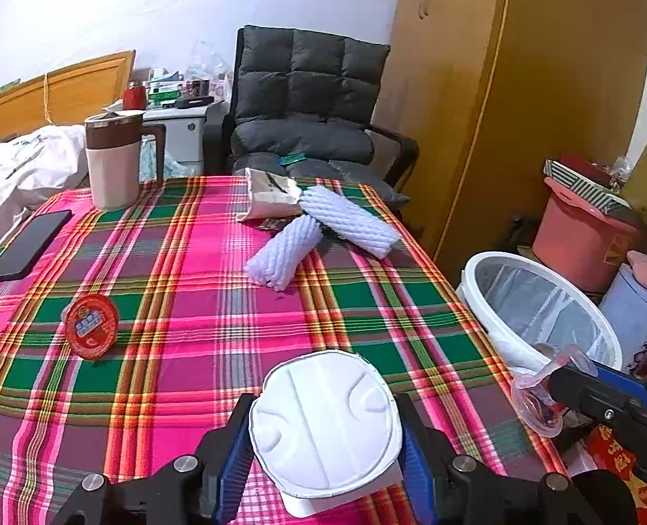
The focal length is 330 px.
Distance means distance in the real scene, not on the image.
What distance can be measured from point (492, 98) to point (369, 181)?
35.2cm

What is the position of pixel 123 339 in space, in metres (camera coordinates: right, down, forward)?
(-0.152, 0.052, 0.208)

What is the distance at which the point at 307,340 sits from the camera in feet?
0.777

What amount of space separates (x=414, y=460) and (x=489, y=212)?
0.749 metres

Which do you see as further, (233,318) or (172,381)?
(233,318)

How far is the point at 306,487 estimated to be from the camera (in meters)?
0.075

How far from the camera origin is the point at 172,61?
3.493 feet

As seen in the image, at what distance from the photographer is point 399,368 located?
224 millimetres

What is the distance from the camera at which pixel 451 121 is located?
0.670 m

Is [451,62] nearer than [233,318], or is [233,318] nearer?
[233,318]

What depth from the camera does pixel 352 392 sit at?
0.092 meters

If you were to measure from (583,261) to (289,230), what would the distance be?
650 mm

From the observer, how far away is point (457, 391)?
211 mm

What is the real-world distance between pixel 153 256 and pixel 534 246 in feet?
2.667

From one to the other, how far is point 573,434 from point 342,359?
827 millimetres

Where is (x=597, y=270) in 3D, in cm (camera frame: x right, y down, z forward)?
(62.6, -1.4, 55.4)

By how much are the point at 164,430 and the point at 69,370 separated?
9.6 centimetres

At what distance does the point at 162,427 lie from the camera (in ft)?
0.513

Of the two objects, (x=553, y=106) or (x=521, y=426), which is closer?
(x=521, y=426)

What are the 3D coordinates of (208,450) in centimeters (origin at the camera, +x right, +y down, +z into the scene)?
(-3.3, 5.1, 7.6)

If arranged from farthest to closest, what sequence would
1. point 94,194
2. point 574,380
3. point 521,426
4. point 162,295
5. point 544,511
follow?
point 94,194
point 162,295
point 521,426
point 574,380
point 544,511

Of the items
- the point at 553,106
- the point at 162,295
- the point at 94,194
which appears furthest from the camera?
the point at 553,106

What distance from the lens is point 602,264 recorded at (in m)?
0.542
